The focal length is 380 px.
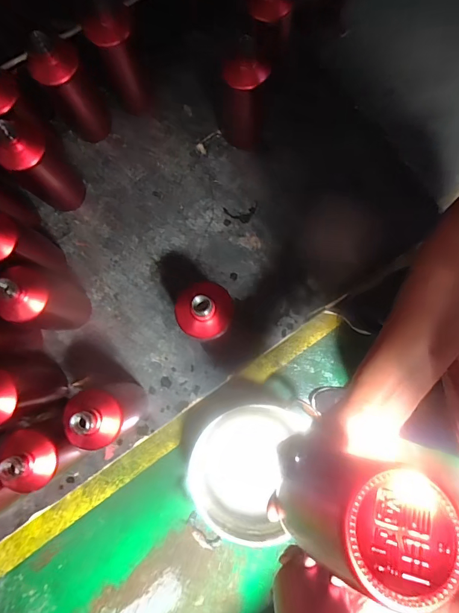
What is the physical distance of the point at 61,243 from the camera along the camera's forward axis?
0.701 metres

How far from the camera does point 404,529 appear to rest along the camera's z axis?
219mm

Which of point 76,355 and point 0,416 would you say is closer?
point 0,416

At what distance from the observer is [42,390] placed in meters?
0.639

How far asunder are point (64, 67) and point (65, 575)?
1.312 m

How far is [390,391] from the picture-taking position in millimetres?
355

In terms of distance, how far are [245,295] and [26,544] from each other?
3.520ft

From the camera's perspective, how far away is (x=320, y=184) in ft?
2.413

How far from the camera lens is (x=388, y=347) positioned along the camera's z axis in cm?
35.3

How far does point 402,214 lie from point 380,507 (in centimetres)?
62.8

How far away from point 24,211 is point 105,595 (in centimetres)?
112.3

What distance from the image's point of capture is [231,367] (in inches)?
26.72

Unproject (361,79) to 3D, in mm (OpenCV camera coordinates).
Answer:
(488, -841, 1408)

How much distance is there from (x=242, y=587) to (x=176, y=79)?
1.334 meters

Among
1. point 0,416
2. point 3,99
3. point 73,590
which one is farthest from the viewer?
point 73,590

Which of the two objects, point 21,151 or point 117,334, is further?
point 117,334

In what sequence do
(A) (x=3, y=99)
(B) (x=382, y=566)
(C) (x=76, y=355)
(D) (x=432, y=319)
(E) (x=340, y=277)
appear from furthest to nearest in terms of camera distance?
(E) (x=340, y=277)
(C) (x=76, y=355)
(A) (x=3, y=99)
(D) (x=432, y=319)
(B) (x=382, y=566)

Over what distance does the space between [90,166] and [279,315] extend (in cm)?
45.9

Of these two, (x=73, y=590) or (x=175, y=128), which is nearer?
(x=175, y=128)

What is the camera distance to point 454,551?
0.214 m

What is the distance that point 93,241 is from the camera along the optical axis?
2.296 feet

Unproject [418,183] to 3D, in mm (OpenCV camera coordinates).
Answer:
(358, -232, 719)

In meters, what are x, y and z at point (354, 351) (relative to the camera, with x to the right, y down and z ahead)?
(0.407, 0.146, 1.235)
